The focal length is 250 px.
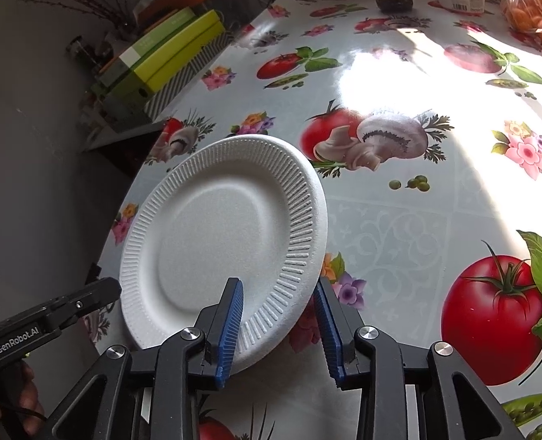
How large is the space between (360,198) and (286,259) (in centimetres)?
6.2

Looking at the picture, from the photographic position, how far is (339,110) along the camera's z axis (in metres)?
0.20

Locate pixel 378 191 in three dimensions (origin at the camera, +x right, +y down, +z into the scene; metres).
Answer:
(0.066, -0.018, 0.146)

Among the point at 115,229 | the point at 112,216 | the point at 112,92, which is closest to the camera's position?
the point at 115,229

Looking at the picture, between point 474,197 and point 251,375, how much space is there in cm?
16.5

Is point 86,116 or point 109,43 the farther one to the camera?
point 86,116

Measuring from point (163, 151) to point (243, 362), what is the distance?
0.925 ft

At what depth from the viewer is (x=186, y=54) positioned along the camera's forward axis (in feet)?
1.42

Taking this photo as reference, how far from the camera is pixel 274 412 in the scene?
0.11 metres

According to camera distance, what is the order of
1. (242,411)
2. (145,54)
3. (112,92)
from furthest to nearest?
(112,92), (145,54), (242,411)

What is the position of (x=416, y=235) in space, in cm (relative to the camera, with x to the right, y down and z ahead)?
(7.9, 0.9, 12.2)

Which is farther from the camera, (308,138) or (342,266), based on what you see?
(308,138)

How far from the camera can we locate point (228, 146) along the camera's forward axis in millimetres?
183

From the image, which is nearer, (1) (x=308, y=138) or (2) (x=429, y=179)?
(2) (x=429, y=179)

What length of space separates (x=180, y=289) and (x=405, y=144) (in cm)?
18.3

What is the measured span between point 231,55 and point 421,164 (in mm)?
363

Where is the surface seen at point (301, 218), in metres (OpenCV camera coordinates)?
(0.016, -0.001, 0.130)

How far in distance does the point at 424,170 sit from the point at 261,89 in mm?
219

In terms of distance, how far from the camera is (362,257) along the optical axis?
0.432 feet

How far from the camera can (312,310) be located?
129mm

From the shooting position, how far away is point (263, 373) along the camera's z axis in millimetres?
122

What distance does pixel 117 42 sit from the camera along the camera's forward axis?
604 mm

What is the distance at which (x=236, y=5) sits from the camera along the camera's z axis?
52.1 cm
